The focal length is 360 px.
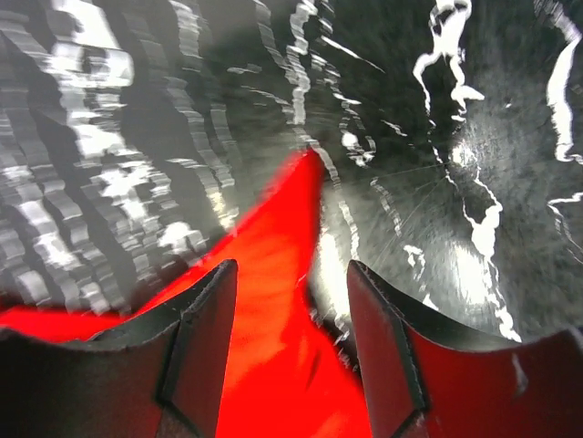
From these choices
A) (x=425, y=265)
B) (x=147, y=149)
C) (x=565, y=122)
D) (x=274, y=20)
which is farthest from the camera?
(x=147, y=149)

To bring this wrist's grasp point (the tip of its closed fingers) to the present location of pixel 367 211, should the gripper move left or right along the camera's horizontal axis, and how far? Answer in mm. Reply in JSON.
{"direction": "right", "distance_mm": 41}

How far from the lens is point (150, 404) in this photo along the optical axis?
0.06 metres

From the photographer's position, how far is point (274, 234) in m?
0.21

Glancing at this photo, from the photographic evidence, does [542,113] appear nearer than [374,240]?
Yes

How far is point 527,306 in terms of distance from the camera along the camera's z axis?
0.19 meters

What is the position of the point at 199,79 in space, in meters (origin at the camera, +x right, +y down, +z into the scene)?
(-0.053, -0.079, 0.197)

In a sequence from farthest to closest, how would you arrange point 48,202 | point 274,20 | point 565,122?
point 48,202 > point 274,20 > point 565,122

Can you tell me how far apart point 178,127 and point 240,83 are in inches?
1.94

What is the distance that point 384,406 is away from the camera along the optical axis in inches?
3.66

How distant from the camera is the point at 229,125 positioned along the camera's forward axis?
7.96 inches

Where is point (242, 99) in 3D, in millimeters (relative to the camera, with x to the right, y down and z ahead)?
(-29, -67, 194)

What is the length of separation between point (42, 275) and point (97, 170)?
13.5 centimetres

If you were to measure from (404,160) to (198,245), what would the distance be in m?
0.14

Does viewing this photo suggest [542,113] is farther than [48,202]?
No

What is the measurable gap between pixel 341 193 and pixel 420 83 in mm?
67

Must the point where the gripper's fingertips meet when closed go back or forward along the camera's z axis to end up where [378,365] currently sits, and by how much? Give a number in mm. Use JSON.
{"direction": "back", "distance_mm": 50}

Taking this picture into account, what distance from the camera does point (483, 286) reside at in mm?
191

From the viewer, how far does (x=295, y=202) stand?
0.20 m

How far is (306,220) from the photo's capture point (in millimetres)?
207

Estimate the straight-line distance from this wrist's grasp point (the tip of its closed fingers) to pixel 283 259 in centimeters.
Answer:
6.7

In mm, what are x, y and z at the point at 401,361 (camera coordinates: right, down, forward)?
(23, 30, 77)

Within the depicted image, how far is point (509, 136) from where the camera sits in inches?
6.34

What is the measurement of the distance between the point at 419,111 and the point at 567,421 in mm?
155

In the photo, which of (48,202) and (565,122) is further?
(48,202)

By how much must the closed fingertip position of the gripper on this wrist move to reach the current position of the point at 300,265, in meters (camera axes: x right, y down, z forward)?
(0.005, 0.007, 0.068)

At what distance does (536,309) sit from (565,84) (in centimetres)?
11.2
